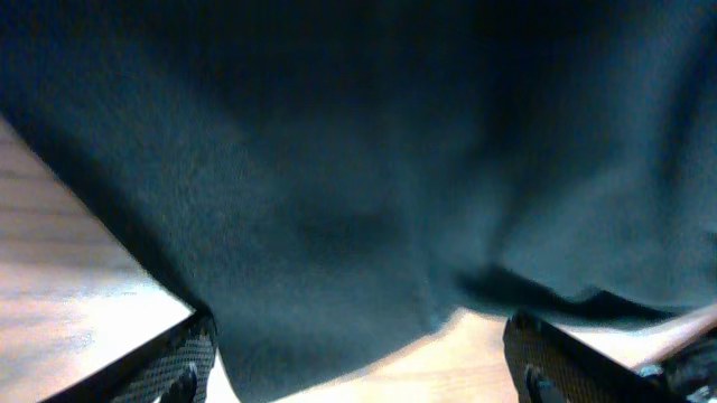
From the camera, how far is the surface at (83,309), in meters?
Maybe 0.087 m.
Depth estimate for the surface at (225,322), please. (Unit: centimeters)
Its depth is about 10.8 cm.
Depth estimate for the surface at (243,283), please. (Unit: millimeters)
It's about 104 mm away.
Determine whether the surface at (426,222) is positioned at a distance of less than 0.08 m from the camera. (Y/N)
N
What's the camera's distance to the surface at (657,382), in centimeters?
About 34.0 cm.
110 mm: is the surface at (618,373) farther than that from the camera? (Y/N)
N
